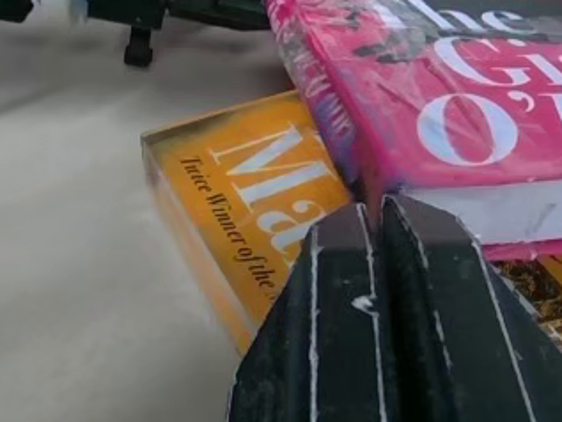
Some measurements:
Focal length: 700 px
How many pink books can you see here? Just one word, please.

One

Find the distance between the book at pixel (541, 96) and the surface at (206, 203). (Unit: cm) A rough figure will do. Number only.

12

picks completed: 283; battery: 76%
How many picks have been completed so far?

283 picks

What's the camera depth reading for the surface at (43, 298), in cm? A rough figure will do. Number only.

25

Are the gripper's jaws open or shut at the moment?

The gripper looks closed, or very nearly so, with its two fingers right beside each other.

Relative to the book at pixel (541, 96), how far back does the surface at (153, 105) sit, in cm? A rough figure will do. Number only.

11

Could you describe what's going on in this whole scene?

Black gripper fingers reach in from the bottom of the view toward a small pile of books on a pale grey surface. A pink book with white lettering lies on top of an orange one, and part of another dark and yellow item shows at the right. Some dark equipment is visible along the top edge.

